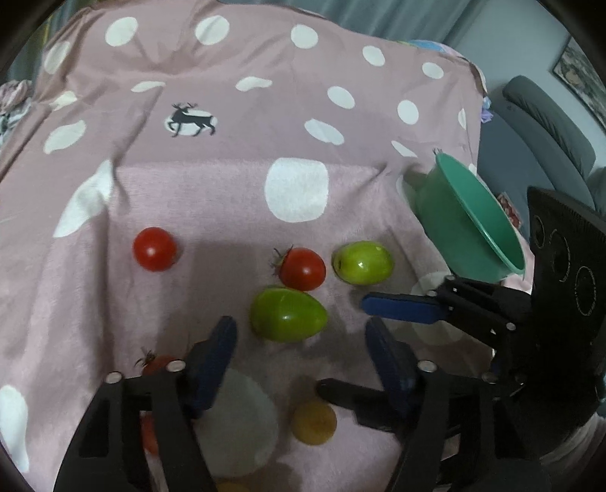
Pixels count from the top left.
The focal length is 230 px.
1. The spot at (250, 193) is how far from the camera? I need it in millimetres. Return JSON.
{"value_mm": 182}
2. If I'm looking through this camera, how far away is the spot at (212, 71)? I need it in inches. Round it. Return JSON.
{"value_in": 12}
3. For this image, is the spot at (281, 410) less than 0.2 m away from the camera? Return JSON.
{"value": true}
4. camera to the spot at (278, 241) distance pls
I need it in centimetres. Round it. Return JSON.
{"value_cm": 18}
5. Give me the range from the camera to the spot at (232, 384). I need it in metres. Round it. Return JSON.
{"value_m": 0.12}
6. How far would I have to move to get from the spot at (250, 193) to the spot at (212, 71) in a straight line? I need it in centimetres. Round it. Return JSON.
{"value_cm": 36}
